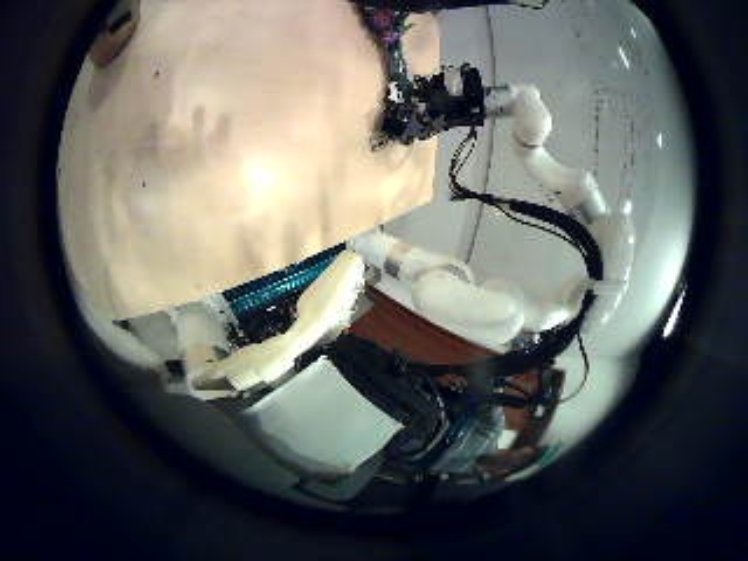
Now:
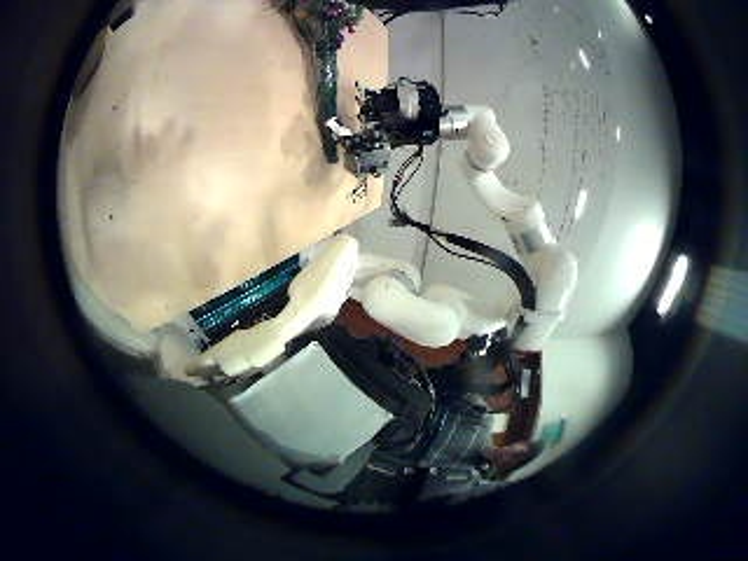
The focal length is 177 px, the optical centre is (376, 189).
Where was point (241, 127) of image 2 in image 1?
[290, 104]
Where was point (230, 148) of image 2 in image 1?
[277, 124]
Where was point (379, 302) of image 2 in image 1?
[431, 301]
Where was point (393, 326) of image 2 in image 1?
[443, 328]
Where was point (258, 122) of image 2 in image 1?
[307, 100]
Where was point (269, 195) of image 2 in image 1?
[318, 177]
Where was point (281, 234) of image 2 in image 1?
[327, 220]
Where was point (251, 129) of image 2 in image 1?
[300, 107]
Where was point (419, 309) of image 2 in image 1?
[476, 311]
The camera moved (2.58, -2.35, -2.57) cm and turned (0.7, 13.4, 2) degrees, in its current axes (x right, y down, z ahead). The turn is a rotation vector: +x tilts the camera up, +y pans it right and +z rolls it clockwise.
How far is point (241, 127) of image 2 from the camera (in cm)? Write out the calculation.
Match in image 1: (290, 104)
Lens distortion: too large to triangulate
Estimated depth ≈ 22.7 cm
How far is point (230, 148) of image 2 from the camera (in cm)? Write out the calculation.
Match in image 1: (277, 124)
Lens distortion: too large to triangulate
Estimated depth ≈ 21.7 cm
